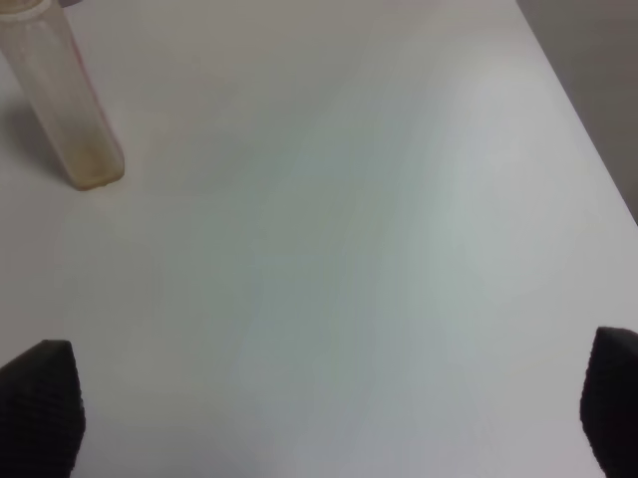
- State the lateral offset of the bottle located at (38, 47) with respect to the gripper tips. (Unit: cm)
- left by 16.1 centimetres
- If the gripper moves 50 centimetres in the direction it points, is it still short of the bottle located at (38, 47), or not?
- no
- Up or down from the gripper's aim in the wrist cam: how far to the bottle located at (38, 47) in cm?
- up by 3.9 centimetres
